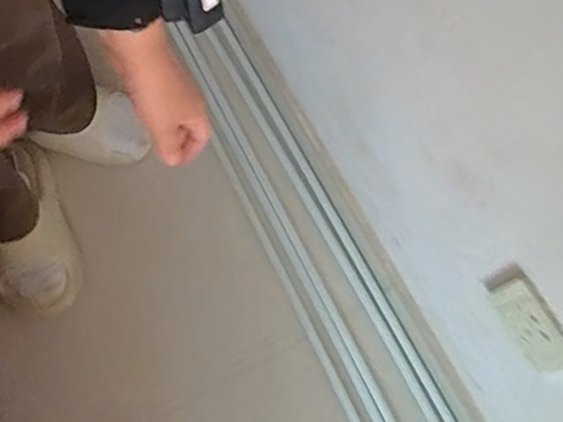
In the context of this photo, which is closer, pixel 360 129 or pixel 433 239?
pixel 433 239

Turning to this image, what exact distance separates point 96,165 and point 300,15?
0.42 m

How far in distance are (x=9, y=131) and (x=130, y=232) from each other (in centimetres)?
56.8

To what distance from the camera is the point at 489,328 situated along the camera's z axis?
1.946ft

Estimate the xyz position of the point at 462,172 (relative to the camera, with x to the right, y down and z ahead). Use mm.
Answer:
(165, -35, 509)

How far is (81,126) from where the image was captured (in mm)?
850

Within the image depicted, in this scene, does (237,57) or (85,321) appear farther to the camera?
(237,57)

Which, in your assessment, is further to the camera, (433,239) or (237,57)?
(237,57)

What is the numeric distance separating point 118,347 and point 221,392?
0.17m

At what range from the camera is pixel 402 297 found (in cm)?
86.6

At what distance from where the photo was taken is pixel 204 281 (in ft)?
2.99

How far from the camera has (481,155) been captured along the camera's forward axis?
461 mm

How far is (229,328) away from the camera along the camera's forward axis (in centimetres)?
89.6

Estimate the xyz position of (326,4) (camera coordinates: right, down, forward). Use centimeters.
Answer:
(5.1, -23.5, 64.3)

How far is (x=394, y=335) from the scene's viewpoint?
2.827 feet

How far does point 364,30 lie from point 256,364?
0.53 metres

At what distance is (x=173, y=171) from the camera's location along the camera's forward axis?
0.93m

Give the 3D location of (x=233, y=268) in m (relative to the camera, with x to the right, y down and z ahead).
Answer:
(-0.075, 0.091, 0.907)

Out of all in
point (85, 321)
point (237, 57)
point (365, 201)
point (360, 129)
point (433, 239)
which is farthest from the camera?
point (237, 57)

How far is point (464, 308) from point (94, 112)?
60.0cm

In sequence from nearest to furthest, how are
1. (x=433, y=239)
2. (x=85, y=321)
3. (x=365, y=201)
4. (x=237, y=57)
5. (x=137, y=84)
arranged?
1. (x=137, y=84)
2. (x=433, y=239)
3. (x=365, y=201)
4. (x=85, y=321)
5. (x=237, y=57)

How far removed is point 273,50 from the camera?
86.1 cm

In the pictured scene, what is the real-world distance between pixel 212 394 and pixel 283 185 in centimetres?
34.4
